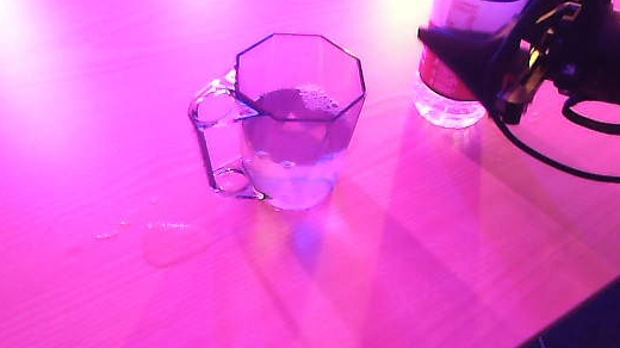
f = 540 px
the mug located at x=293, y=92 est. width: 3.7 in
